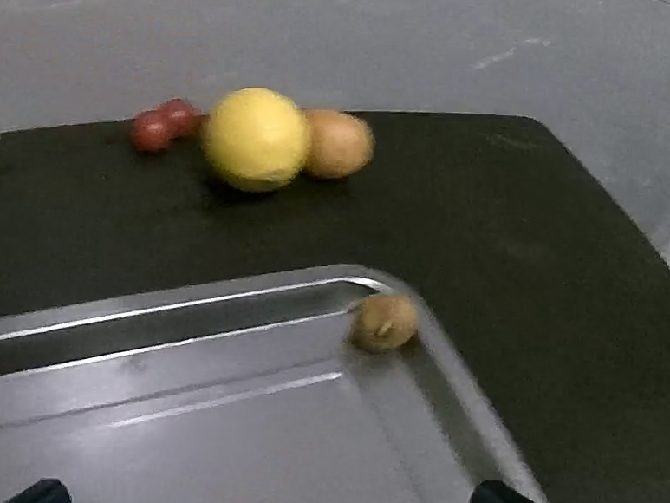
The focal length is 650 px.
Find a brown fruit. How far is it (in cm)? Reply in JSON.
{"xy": [337, 145], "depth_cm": 33.5}
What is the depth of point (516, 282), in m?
0.34
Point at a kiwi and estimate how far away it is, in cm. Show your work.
Location: (385, 323)
Edges: (351, 323), (418, 323)
Apparent span = 418 - 351 = 67 px
Physical span ≈ 3.0 cm
Depth = focal length · physical span / apparent span = 650 · 3.0 / 67 = 29.1 cm
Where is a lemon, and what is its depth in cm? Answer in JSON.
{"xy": [255, 139], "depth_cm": 31.0}
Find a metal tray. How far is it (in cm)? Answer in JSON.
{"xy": [110, 356], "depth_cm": 25.5}
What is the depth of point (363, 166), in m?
0.38
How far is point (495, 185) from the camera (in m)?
0.40
